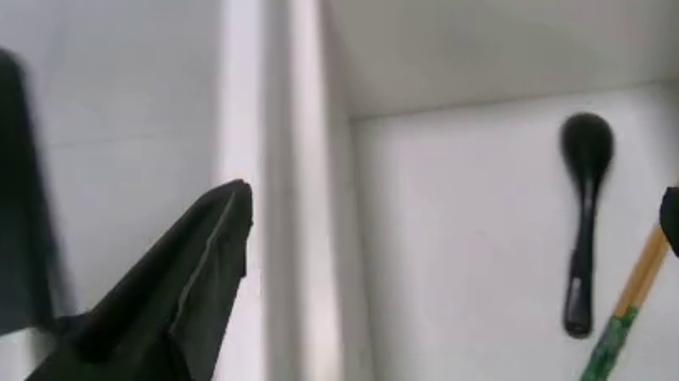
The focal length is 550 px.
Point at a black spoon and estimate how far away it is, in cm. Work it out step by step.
Position in the image: (586, 131)
Endpoints: (587, 114), (587, 336)
Size in pixels = 336 - 114 = 222 px
True size ≈ 15.6 cm
Distance = focal length · true size / size in pixels = 550 · 15.6 / 222 = 38.6 cm
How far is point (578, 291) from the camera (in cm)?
35.3
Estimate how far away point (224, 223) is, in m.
0.109
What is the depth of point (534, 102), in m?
0.413
